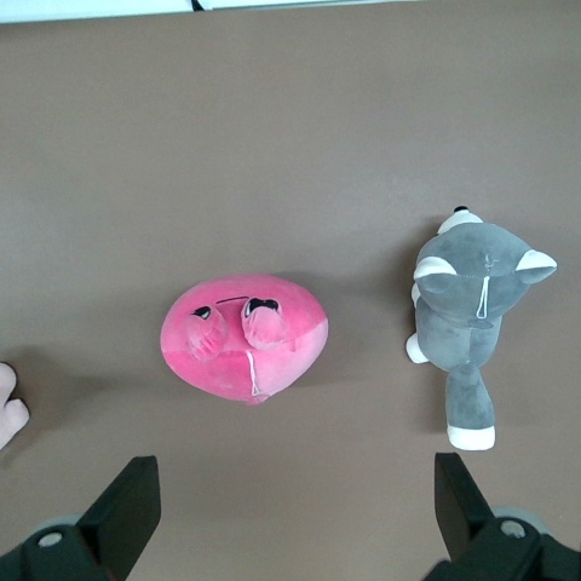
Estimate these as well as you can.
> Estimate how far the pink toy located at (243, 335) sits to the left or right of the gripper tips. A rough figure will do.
left: 3 inches
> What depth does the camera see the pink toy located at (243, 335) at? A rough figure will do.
18 inches
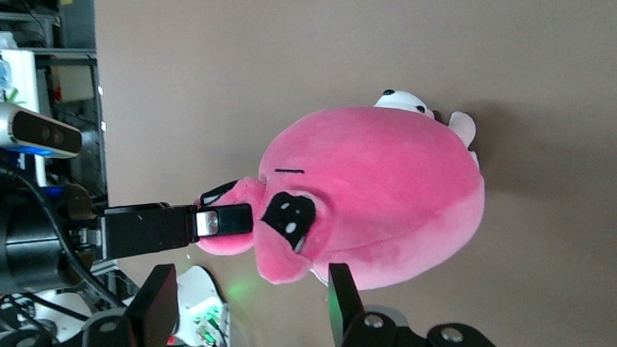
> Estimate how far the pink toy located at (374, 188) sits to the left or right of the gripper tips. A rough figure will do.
right: 3 inches
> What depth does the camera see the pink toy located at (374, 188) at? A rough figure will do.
10 inches
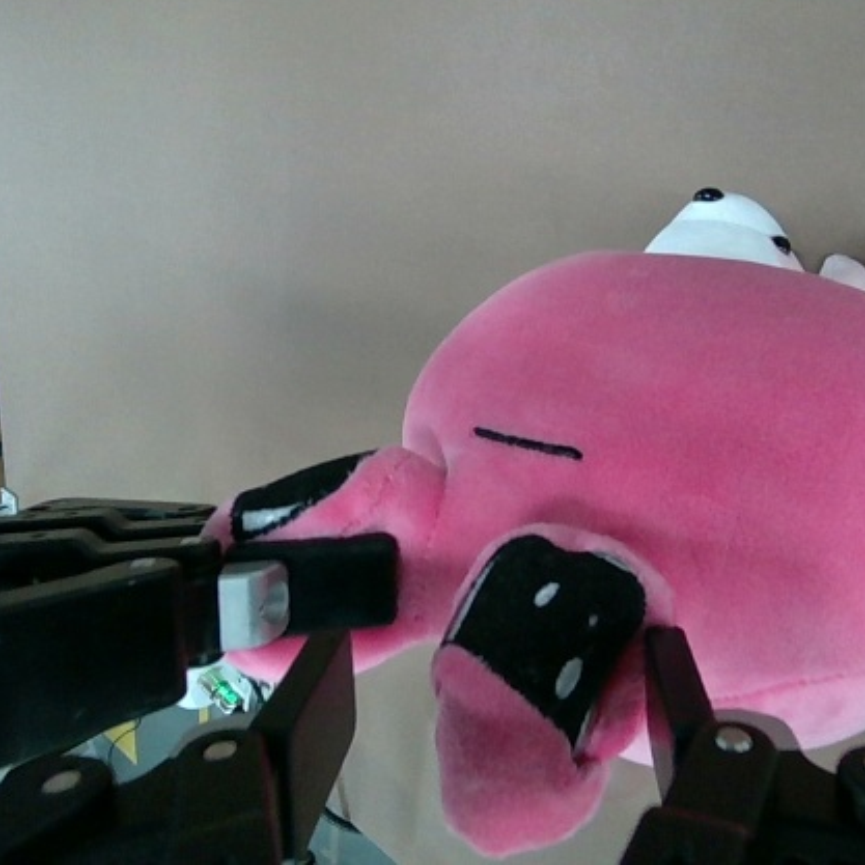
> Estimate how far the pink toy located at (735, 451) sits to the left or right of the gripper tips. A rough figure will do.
right: 2 inches
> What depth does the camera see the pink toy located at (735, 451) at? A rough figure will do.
8 inches
